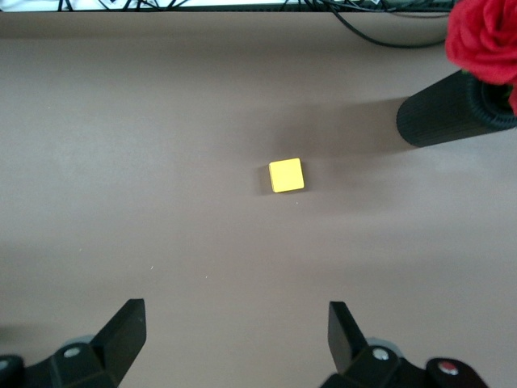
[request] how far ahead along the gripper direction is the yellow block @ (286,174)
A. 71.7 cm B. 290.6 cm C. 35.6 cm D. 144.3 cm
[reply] C
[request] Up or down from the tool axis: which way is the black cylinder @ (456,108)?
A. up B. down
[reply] A
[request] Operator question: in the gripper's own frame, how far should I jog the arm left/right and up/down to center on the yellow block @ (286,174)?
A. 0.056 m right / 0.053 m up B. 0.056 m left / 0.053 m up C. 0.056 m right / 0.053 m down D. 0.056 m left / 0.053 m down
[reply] A
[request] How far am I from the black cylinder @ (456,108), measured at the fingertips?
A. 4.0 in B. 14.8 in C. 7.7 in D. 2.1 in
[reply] B
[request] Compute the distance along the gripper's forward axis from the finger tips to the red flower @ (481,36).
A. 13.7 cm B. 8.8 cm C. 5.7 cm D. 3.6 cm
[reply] A
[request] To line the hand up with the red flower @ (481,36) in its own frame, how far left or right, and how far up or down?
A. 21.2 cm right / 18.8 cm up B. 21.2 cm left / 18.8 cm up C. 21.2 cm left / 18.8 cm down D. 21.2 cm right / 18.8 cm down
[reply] A
